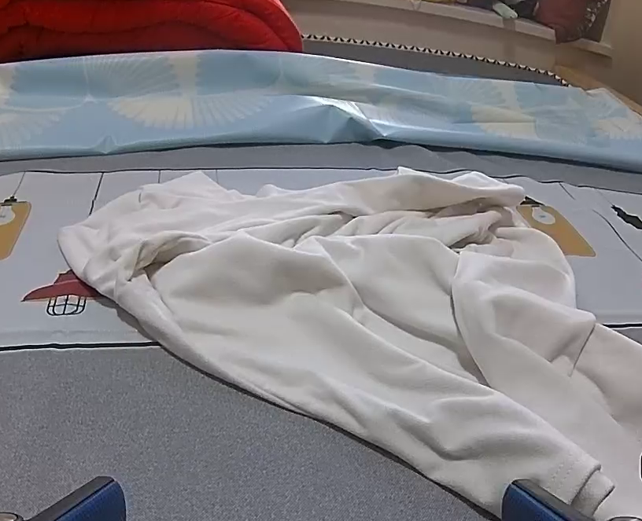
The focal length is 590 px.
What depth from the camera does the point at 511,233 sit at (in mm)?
611

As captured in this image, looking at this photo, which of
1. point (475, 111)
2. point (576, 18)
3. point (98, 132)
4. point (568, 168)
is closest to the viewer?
point (98, 132)

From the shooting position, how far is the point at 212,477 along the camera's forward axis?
1.029 feet

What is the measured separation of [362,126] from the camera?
2.596 feet

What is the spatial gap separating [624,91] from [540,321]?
4.806ft

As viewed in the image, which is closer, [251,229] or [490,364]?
[490,364]

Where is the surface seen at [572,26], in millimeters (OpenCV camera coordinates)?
(697, -681, 1450)

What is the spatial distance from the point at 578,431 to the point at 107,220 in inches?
17.44

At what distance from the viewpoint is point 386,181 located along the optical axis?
57.9cm

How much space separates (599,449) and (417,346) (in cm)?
15.5

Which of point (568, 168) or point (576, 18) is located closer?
point (568, 168)

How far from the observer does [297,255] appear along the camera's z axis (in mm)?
453

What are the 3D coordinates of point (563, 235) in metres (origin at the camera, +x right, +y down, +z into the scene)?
(0.284, -0.036, 0.646)

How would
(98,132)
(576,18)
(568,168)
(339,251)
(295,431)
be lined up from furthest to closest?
(576,18)
(568,168)
(98,132)
(339,251)
(295,431)

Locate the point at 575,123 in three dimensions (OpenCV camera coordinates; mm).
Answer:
(489, -278, 1041)

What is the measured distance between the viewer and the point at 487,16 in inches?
56.20

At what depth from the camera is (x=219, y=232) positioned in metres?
0.506

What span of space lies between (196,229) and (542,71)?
132.0 centimetres

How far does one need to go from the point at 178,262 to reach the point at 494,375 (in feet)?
0.836

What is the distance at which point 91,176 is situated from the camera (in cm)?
64.4

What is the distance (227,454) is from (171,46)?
726 mm

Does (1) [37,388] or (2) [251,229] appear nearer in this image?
(1) [37,388]

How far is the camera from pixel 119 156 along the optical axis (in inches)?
27.48
